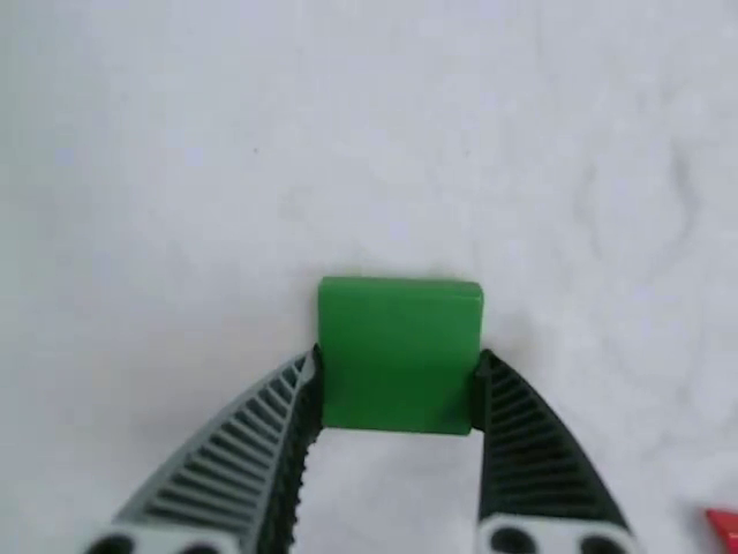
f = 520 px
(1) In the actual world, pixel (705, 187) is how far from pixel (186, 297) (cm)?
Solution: ~11.7 cm
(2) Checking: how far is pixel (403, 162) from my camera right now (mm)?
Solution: ~113 mm
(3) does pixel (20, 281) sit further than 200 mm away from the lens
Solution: nope
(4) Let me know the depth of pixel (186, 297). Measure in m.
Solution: ~0.125 m
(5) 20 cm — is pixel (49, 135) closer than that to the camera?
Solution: yep
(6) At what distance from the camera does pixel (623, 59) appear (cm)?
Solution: ~10.4 cm
